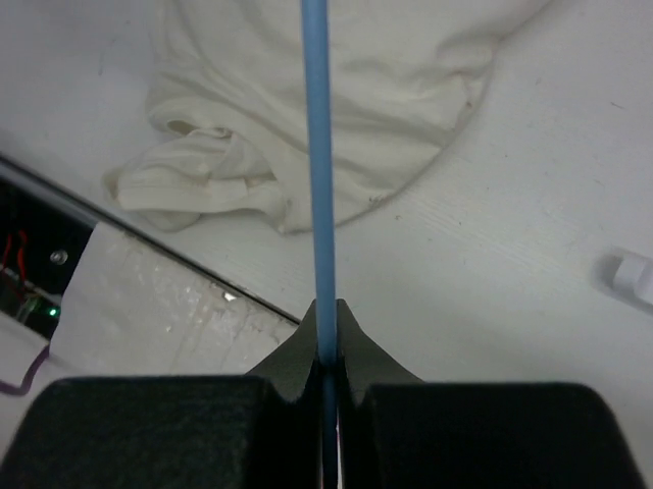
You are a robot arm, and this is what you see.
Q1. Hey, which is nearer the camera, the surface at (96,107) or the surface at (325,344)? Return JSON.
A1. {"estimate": "surface at (325,344)"}

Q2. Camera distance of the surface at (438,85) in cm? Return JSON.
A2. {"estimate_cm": 30.3}

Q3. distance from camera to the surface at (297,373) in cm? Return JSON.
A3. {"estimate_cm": 8.1}

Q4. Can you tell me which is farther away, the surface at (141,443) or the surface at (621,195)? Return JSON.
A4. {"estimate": "surface at (621,195)"}

